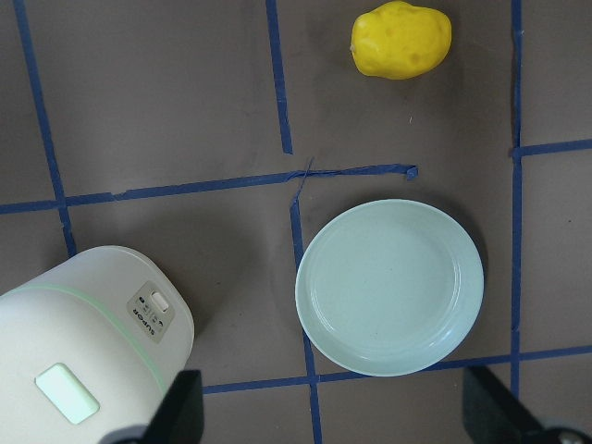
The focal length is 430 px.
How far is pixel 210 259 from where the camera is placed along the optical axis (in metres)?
0.472

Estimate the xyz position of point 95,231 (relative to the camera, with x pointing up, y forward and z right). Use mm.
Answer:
(-14, 463, -223)

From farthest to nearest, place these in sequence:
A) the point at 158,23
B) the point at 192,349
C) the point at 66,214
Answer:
the point at 192,349 > the point at 66,214 > the point at 158,23

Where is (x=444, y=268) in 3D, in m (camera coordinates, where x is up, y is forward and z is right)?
(-0.055, 0.470, 0.157)

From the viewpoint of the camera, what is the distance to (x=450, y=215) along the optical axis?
46.5 cm

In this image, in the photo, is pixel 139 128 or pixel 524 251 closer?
pixel 139 128

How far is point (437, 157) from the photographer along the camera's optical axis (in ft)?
1.480

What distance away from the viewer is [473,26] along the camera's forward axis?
42.2 cm

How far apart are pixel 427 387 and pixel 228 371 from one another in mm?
238

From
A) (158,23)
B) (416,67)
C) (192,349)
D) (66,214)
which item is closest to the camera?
(416,67)

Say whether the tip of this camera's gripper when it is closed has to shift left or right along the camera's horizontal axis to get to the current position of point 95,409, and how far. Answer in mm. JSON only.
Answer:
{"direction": "left", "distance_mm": 156}

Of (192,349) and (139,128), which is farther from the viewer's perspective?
(192,349)

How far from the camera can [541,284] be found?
484 mm

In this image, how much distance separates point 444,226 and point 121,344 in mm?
324

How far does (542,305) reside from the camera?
0.490 m

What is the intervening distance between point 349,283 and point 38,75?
38.4cm

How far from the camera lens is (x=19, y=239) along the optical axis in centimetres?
46.3

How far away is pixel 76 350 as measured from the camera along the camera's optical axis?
298mm

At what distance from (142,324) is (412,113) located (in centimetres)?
32.6

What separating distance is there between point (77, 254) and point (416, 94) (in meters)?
0.378

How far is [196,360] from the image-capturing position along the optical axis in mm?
499

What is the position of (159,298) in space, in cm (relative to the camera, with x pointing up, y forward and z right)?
(-7.4, 40.0, -13.3)

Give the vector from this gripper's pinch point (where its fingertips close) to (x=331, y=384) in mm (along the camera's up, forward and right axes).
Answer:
(-136, 349, 25)

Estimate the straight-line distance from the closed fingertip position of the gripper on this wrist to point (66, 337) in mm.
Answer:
224

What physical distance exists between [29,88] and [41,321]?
0.848ft

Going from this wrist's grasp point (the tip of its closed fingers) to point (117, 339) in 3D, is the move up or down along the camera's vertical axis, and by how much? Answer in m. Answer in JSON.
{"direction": "down", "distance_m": 0.029}
